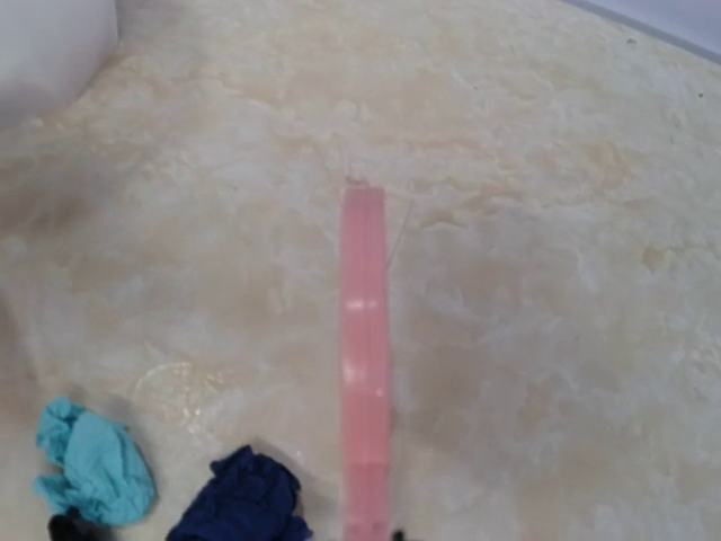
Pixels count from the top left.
The camera is separated from the point at (507, 103) by 15 inches.
Along the camera's viewing axis, the point at (643, 211) is 14 inches out.
Between the point at (140, 90) and the point at (400, 457), the lens is nearest to the point at (400, 457).
Of the point at (260, 497) and the point at (159, 132), the shallower in depth is the point at (260, 497).
